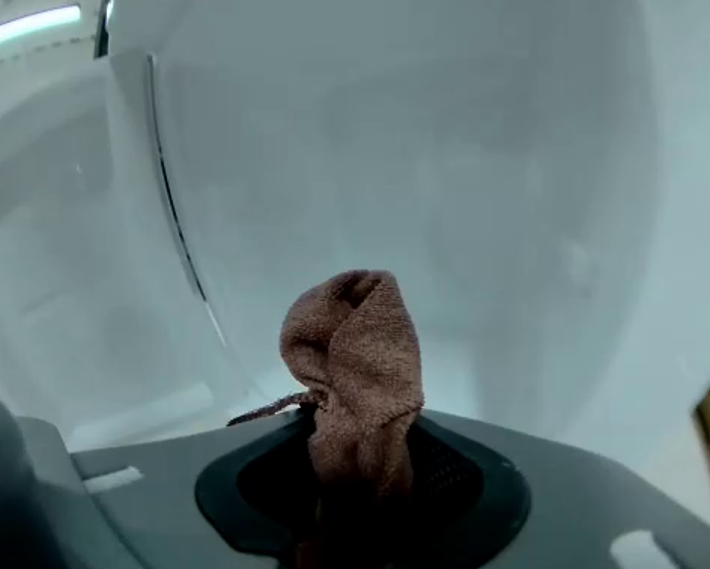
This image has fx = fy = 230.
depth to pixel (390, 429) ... 7.5cm.
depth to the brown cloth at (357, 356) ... 8.5cm.
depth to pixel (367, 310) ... 9.0cm.
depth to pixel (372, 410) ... 7.5cm.
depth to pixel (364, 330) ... 8.8cm.
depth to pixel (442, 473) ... 6.0cm.
